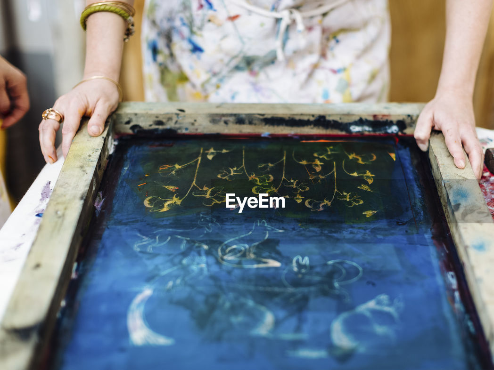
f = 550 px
* **the gold bangle bracelet at 104,78 overall length:** 63 millimetres
